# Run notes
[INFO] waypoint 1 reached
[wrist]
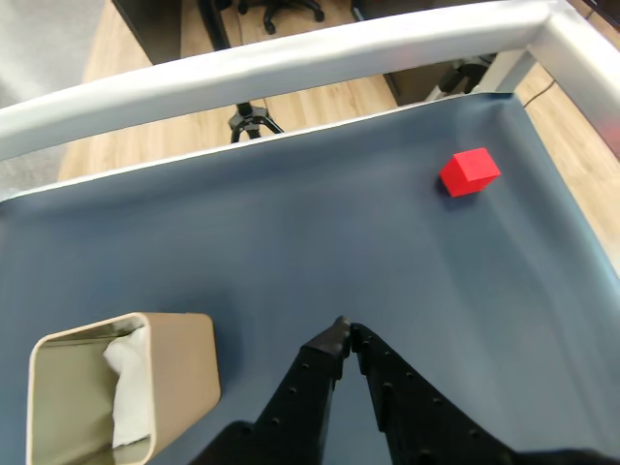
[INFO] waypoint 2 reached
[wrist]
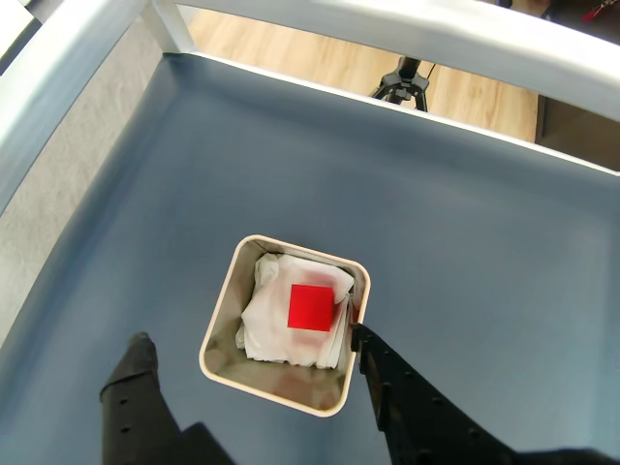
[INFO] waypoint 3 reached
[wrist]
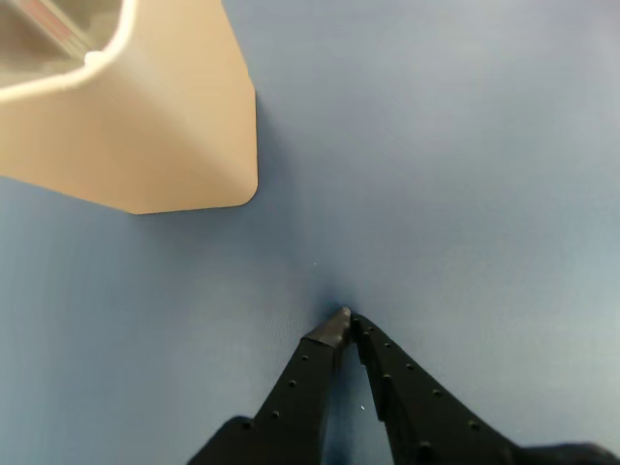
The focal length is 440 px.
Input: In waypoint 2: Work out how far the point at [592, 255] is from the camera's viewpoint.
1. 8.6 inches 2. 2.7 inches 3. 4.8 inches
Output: 1
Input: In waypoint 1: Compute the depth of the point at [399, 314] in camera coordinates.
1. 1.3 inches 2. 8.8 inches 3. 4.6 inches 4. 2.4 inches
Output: 2
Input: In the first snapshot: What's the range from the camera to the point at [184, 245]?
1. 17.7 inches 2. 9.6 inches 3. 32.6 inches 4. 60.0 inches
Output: 2
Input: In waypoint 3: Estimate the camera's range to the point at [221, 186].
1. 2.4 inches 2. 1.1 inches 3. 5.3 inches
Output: 3
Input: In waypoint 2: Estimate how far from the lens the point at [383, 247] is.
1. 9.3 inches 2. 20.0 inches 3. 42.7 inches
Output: 1
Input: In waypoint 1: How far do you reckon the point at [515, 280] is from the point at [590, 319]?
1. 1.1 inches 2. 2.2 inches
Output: 2
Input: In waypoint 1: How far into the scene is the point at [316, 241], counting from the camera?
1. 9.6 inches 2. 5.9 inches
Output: 1
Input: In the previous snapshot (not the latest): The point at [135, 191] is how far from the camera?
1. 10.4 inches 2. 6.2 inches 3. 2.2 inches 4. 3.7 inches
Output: 1
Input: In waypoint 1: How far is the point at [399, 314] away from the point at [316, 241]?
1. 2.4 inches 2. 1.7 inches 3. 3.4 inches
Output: 1
